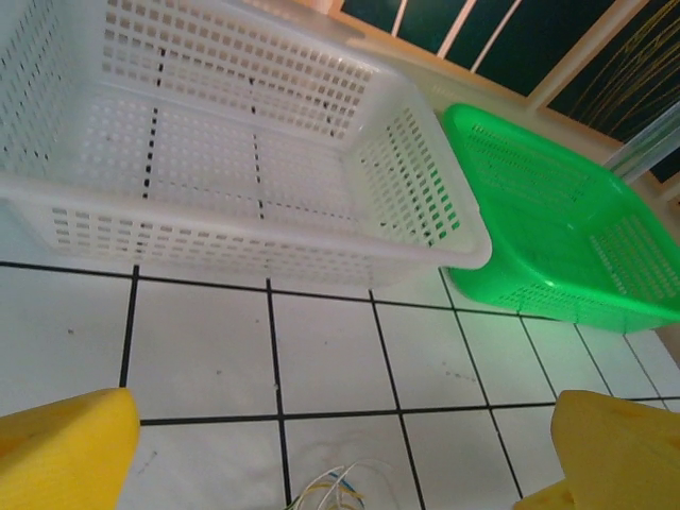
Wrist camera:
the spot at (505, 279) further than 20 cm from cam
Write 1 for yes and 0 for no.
1

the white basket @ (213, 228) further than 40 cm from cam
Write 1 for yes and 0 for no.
0

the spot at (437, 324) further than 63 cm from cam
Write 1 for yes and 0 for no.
0

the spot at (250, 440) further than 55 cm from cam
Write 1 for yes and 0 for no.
0

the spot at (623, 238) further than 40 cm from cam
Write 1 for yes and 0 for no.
1

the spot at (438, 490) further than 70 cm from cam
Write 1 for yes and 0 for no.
0

